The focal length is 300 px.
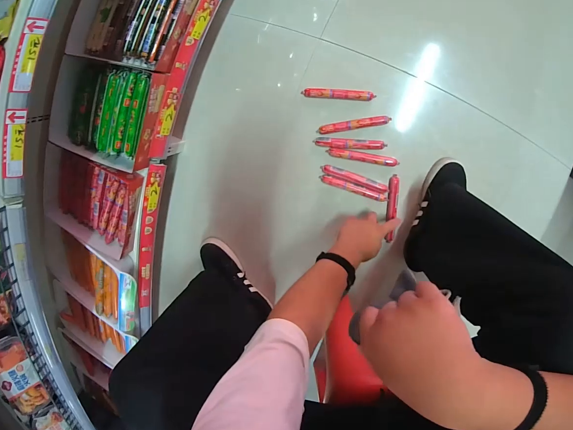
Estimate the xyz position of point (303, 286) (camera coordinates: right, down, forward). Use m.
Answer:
(0.023, 0.107, 0.448)

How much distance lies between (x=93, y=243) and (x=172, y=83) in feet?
1.340

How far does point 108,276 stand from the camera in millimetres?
661

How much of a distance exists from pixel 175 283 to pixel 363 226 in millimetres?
606

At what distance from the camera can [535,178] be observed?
0.623 metres

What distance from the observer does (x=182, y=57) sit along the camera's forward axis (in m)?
0.527

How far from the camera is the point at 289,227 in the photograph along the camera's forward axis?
77.9 cm

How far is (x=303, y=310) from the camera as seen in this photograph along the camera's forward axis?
1.318 ft

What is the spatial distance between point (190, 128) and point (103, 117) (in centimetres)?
27.6

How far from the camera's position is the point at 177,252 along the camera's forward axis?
2.811 ft

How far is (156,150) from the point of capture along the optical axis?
1.979ft

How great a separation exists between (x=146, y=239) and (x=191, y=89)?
0.394 m

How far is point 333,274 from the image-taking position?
18.77 inches

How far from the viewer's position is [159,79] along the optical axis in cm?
50.8

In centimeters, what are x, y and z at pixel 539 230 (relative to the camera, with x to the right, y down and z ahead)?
(78.2, 5.4, 69.7)

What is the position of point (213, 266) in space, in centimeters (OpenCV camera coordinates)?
(-20.1, 13.7, 79.7)
